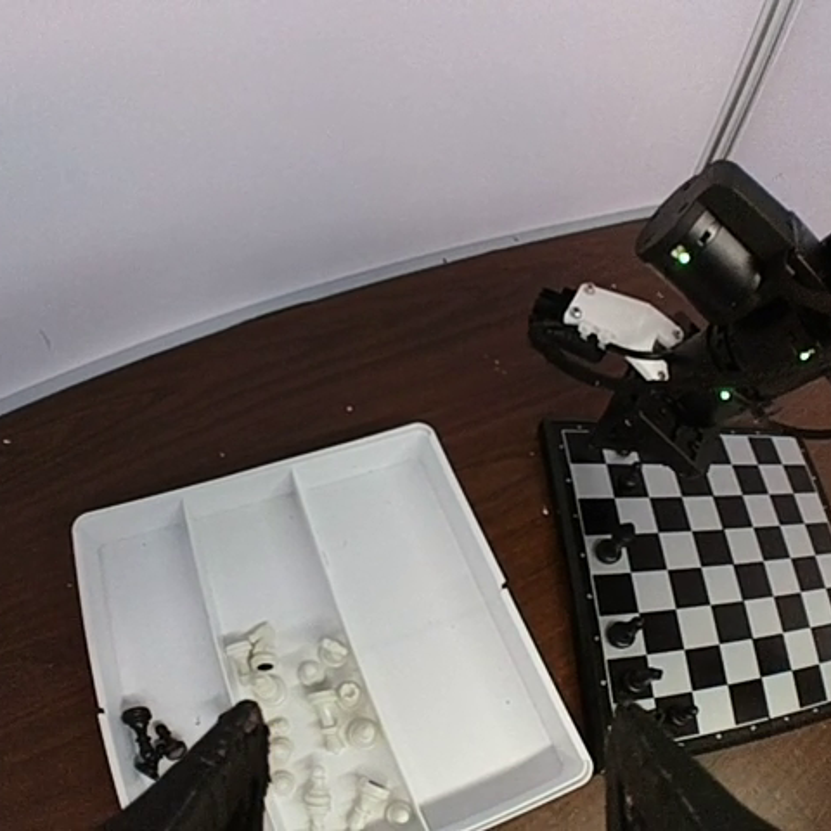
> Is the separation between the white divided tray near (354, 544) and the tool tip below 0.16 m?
No
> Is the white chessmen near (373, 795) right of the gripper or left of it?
Left
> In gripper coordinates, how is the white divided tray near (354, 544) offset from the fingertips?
Left: 60 mm; down: 154 mm; forward: 274 mm
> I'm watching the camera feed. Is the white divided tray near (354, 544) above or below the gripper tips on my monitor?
Above
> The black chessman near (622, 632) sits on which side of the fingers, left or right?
Right
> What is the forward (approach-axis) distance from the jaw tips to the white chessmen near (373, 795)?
Roughly 121 mm
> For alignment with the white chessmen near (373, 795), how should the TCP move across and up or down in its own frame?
Left: 38 mm; down: 233 mm
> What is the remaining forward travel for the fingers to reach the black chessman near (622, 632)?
Roughly 219 mm
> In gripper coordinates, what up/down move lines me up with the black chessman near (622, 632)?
Down: 192 mm
